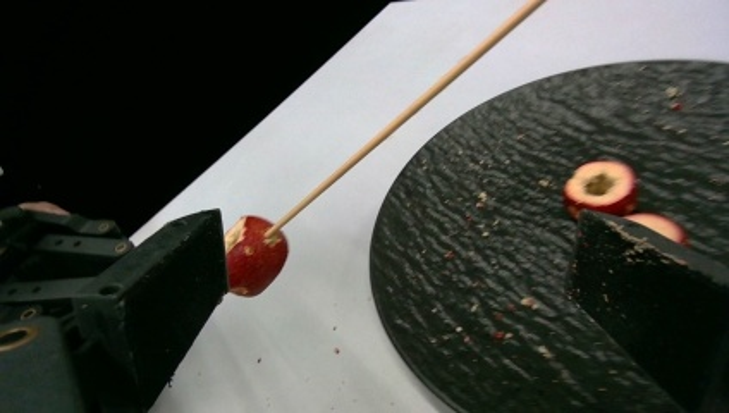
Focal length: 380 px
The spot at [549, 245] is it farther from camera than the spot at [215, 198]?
No.
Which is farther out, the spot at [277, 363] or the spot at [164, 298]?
The spot at [277, 363].
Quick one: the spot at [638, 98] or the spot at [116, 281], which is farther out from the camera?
The spot at [638, 98].
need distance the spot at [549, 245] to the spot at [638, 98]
97 millimetres.
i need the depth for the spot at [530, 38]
314 millimetres.
